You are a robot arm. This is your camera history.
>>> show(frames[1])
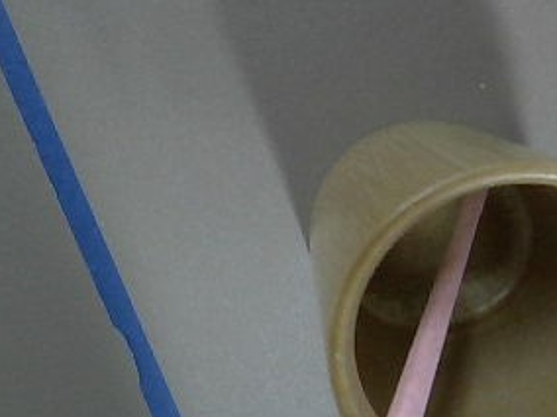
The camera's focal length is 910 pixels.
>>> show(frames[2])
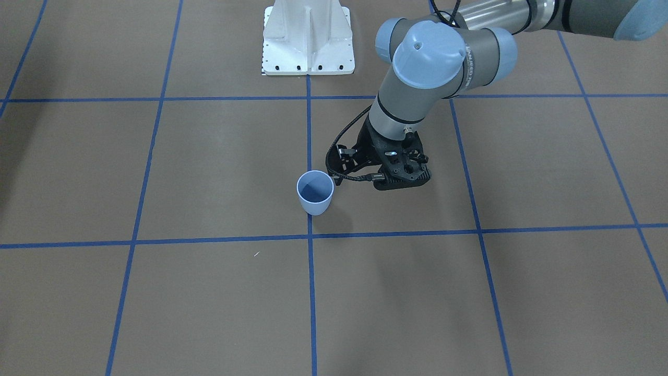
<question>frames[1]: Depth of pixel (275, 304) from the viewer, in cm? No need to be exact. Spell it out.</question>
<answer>thirty-three centimetres</answer>
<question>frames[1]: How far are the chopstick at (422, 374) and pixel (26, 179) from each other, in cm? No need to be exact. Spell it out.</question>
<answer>seventeen centimetres</answer>
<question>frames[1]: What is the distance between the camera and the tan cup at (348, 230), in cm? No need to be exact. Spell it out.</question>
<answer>twenty-two centimetres</answer>
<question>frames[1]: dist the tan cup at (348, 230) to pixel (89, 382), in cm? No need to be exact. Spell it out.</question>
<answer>sixteen centimetres</answer>
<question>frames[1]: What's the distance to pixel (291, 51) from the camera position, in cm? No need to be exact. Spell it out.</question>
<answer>thirty-one centimetres</answer>
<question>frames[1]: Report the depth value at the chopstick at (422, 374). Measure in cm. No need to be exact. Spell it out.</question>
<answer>twenty-two centimetres</answer>
